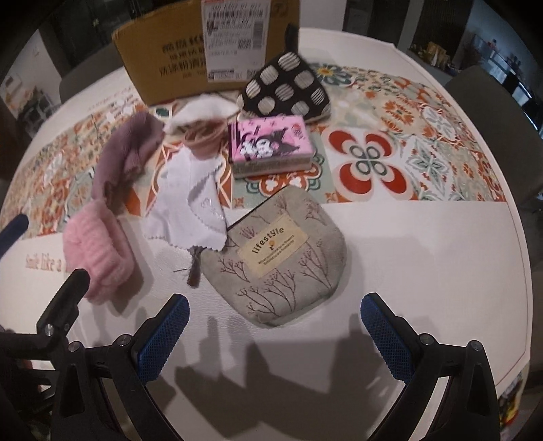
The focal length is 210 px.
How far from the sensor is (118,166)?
162mm

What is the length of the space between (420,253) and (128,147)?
314 millimetres

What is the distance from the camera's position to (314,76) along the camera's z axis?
0.531 feet

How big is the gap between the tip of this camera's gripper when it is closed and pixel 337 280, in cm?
4.2

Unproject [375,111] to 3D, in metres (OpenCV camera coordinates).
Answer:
(0.135, -0.162, 0.220)

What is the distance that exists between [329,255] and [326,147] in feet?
0.387

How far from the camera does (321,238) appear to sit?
0.468 feet

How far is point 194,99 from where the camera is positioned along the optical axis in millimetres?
234

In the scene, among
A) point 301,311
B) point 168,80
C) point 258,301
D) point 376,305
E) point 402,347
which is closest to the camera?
point 402,347

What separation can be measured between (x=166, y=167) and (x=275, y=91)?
0.136 meters

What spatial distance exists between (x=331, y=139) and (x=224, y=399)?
0.258m

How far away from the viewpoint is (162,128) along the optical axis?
8.28 inches

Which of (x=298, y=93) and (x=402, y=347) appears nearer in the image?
(x=402, y=347)

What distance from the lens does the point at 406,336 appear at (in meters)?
0.065

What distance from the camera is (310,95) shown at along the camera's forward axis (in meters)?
0.174

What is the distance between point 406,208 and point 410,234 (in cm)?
2.7

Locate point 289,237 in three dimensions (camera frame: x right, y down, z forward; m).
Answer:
(0.011, 0.003, 0.152)

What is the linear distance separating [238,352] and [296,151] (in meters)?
0.162

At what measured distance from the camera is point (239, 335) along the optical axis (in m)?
0.139

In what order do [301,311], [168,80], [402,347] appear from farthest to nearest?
[168,80] → [301,311] → [402,347]

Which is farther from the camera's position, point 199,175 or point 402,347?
point 199,175

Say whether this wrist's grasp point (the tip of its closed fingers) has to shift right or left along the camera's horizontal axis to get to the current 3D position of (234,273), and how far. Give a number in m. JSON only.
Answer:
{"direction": "left", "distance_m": 0.029}

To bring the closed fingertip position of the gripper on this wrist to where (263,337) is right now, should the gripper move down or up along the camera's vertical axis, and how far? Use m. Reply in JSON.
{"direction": "down", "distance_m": 0.038}

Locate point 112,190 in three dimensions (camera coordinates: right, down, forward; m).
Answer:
(-0.161, -0.043, 0.159)

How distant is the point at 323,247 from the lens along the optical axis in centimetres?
14.0

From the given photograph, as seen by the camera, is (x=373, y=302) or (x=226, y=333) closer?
(x=373, y=302)

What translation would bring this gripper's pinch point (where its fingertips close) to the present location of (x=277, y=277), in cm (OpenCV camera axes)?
(0.1, -0.7, 0.9)
